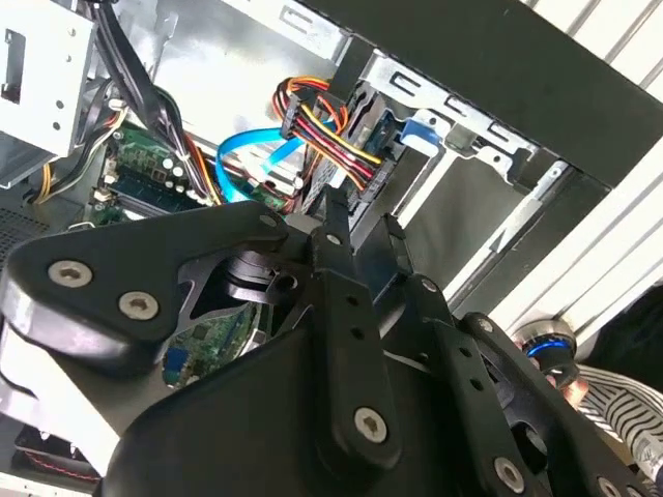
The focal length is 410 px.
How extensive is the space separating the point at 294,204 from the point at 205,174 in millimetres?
64

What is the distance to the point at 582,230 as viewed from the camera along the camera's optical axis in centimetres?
39.6

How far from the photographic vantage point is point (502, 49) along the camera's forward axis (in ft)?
0.48

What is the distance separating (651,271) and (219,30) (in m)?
0.47

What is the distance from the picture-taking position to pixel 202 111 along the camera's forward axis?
0.33 metres

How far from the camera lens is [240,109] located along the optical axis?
1.085ft

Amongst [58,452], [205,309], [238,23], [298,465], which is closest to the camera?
[298,465]

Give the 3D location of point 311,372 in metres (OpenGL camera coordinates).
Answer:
(-0.003, -0.023, -0.076)

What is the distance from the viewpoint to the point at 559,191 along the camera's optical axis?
0.18m

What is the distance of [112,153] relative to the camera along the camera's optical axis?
326 mm

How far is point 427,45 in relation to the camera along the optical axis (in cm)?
14.6

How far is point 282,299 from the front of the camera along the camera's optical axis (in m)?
0.11

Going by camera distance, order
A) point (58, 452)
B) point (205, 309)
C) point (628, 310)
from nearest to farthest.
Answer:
point (205, 309) < point (58, 452) < point (628, 310)

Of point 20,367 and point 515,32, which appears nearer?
point 20,367

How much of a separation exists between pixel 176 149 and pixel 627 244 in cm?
42.4

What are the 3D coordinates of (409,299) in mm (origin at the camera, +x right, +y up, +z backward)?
(23, -15, -116)

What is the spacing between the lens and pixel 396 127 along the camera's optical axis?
0.603 feet

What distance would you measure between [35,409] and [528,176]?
0.19m

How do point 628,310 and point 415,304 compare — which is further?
point 628,310

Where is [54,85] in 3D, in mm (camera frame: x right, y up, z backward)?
(-111, 65, -163)

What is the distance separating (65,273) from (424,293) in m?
0.09

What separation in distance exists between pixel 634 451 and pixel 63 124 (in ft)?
2.97

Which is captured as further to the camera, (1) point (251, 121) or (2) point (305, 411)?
(1) point (251, 121)
